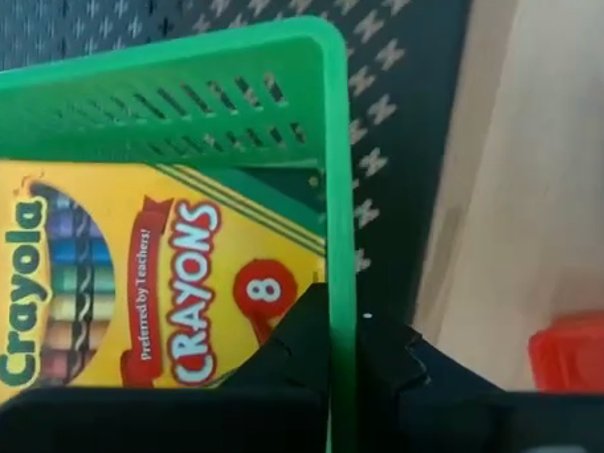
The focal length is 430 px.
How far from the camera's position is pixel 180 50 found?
98 millimetres

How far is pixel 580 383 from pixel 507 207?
110 millimetres

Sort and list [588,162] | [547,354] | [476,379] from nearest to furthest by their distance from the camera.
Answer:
[476,379], [547,354], [588,162]

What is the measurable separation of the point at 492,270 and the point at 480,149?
0.074 meters

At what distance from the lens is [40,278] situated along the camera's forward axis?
0.123m

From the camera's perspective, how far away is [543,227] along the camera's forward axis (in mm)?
251

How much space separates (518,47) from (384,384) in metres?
0.248

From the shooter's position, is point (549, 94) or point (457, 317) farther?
point (457, 317)

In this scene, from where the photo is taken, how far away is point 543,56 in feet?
0.795

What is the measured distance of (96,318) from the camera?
0.400 ft

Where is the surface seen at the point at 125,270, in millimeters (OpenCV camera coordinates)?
(-52, 13, 124)

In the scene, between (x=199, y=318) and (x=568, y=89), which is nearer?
(x=199, y=318)

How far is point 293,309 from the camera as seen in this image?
88 millimetres

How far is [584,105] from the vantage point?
0.778 feet

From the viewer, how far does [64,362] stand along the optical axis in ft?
0.393

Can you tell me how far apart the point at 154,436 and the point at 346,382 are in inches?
1.96

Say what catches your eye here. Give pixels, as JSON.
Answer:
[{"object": "green basket", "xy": [127, 97]}]

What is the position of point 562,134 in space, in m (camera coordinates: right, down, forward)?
(0.145, -0.051, 0.242)
